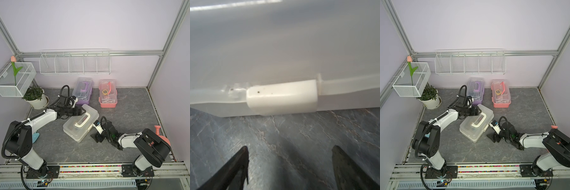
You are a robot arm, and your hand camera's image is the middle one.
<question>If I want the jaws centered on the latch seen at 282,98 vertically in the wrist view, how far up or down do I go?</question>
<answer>up: 5.4 cm</answer>
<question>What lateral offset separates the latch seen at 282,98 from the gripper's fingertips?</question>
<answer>left: 0.5 cm</answer>
